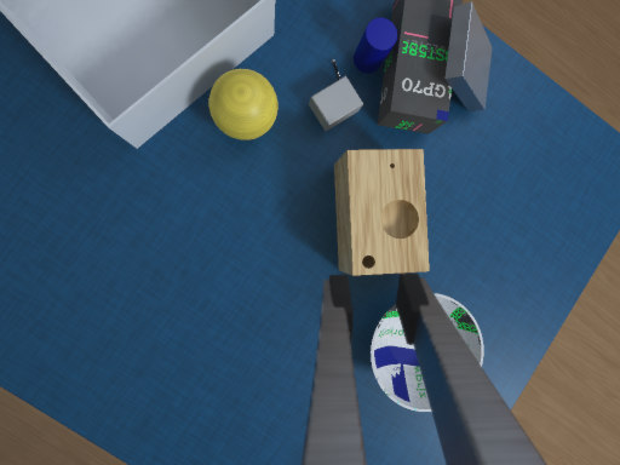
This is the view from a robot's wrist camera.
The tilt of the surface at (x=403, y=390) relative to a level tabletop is 53°.
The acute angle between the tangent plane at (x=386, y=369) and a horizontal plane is 51°.
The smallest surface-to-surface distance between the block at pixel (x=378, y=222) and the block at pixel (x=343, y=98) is 3.6 cm.
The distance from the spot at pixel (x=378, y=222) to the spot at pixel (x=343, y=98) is 13.7 cm.
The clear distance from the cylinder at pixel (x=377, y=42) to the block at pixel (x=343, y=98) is 2.6 cm.
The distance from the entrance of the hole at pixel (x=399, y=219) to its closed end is 1.5 cm.
